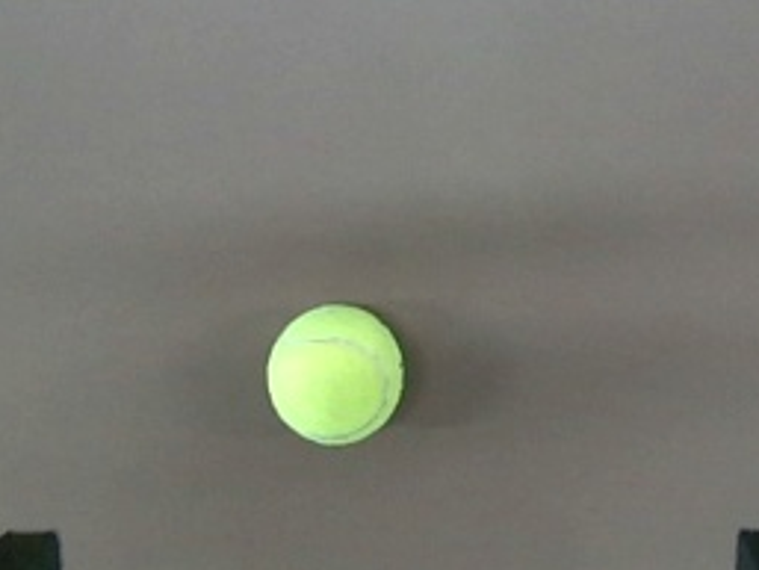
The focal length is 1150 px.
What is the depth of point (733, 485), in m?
0.609
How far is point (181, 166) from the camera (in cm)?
58.2
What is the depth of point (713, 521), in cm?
61.1
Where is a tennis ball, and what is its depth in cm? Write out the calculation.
Position in the image: (335, 370)
Endpoints: (336, 305), (336, 447)
Span in pixels = 447 − 305 = 142 px
Real span ≈ 6.8 cm
Distance = focal length × real span ÷ span in pixels = 1150 × 6.8 ÷ 142 = 55.1 cm
